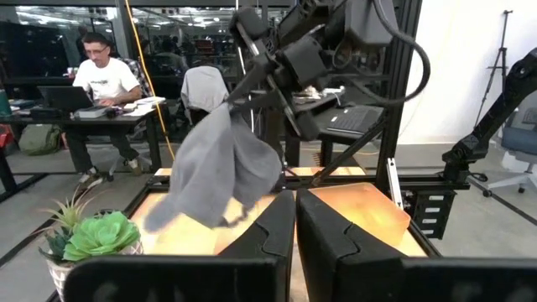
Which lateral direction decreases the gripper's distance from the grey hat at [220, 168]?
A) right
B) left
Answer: B
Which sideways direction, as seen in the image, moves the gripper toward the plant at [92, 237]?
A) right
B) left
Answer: B
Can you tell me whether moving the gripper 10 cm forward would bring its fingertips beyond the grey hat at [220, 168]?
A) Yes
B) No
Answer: B
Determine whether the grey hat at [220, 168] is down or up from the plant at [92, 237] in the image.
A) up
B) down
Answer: A
